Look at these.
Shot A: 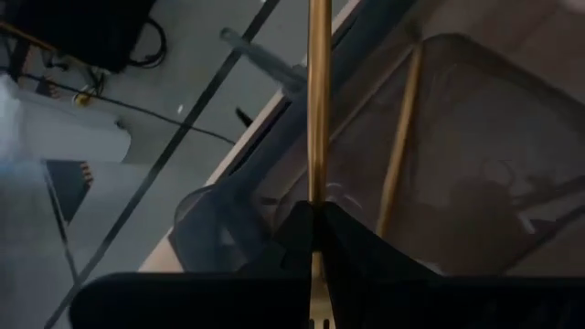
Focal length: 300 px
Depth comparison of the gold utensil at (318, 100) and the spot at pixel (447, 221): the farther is the spot at pixel (447, 221).
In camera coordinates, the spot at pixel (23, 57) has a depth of 2.590m.
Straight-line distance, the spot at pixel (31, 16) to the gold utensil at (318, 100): 1.946m.
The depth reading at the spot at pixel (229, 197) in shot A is 0.215m.
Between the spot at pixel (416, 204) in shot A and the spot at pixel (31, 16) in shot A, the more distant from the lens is the spot at pixel (31, 16) in shot A.
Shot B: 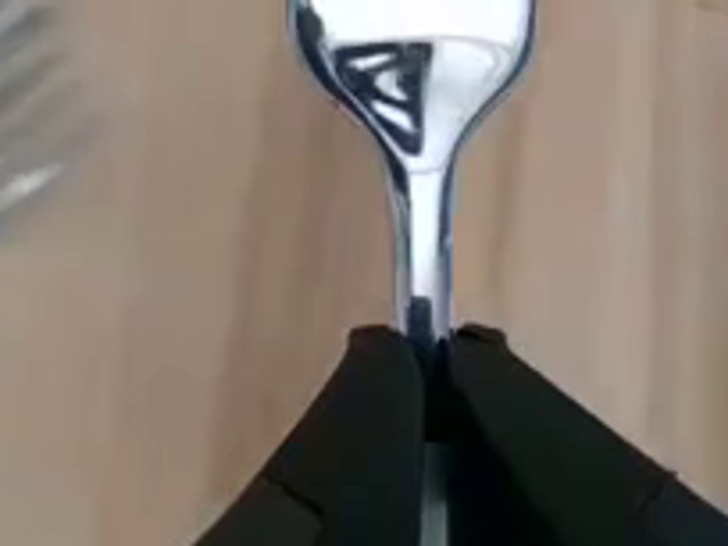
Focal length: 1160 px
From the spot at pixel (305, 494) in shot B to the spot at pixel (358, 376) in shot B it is 0.022m.
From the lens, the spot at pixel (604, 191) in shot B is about 0.234m away.
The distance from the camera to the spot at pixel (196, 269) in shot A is 0.218m.
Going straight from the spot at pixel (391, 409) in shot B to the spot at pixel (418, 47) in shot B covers 0.040m.
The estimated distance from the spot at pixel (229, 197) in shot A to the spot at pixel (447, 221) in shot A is 0.141m.
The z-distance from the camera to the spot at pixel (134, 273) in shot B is 0.206m.
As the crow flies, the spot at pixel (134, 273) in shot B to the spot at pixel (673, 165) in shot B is 0.111m.
